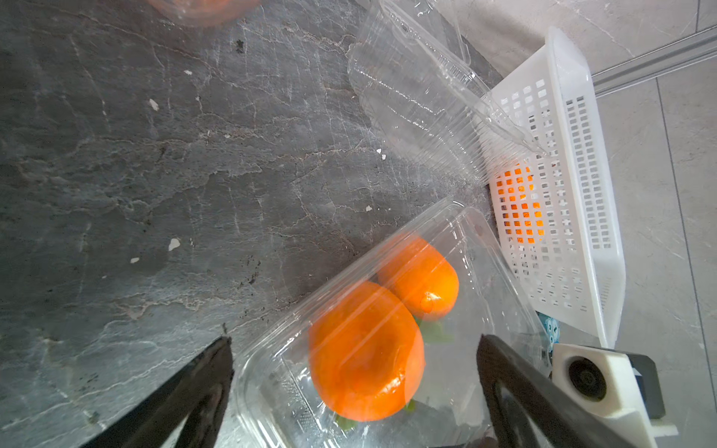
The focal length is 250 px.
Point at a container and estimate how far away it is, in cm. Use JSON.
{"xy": [553, 198], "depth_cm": 28.1}
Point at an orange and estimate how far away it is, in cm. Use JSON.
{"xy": [367, 361], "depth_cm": 12.9}
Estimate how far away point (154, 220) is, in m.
0.125
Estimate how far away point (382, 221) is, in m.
0.224
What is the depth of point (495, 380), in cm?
8.7
